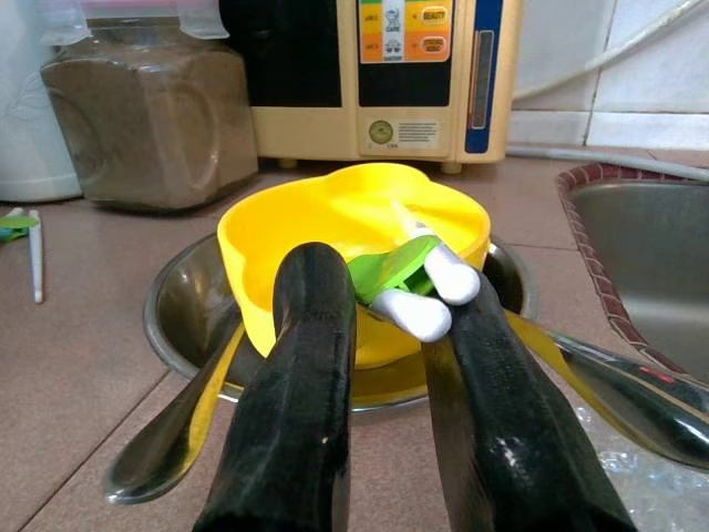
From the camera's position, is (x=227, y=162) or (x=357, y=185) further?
(x=227, y=162)

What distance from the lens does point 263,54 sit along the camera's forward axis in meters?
0.361

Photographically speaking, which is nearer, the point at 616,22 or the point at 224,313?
the point at 224,313

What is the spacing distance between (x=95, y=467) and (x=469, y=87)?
330 mm

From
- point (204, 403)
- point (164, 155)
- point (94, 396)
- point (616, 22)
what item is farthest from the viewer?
point (616, 22)

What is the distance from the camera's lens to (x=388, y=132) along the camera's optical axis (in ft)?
1.203

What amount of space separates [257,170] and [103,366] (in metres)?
0.239

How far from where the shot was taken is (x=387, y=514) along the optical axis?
0.434 ft

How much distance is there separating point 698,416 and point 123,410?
18.1 centimetres

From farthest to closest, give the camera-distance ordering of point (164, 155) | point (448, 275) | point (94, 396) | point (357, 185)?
1. point (164, 155)
2. point (357, 185)
3. point (94, 396)
4. point (448, 275)

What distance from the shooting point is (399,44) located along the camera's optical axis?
1.099 ft

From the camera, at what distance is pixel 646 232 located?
1.392ft

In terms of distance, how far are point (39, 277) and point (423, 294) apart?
0.885 feet

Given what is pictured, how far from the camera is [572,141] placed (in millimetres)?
489

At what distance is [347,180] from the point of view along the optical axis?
23.1cm

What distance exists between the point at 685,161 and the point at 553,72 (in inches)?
6.17

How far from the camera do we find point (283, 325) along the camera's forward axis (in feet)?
0.270

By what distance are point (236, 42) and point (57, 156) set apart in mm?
170

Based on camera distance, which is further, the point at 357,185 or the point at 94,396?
the point at 357,185

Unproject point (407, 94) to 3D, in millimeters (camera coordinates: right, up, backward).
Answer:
(41, 134, -350)

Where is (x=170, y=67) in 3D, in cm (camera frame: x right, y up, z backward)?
(-12.0, 12.9, -28.9)

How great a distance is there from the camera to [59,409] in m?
0.175

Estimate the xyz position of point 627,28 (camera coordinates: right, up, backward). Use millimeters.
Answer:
(268, 233, -433)
